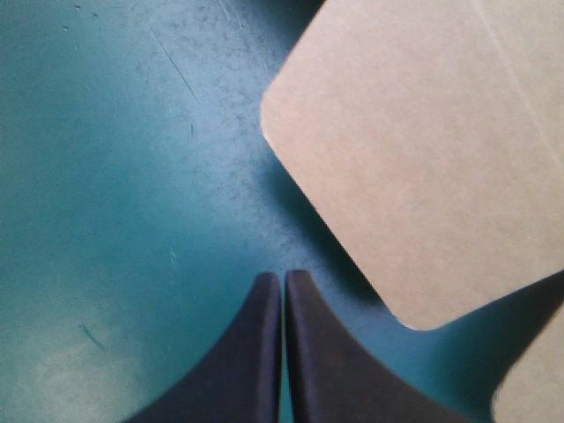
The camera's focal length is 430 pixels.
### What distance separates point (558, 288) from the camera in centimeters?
24.1

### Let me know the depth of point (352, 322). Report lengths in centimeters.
23.1

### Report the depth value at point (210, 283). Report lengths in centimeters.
22.9

